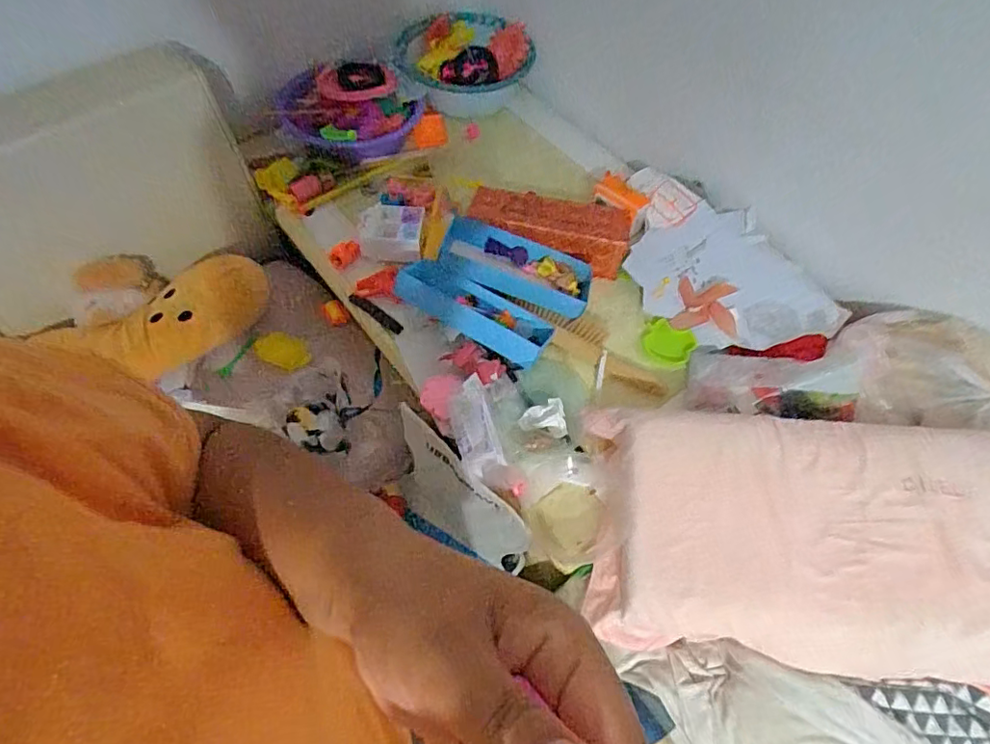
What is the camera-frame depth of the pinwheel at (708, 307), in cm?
108.9
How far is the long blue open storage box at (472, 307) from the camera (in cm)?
110.3
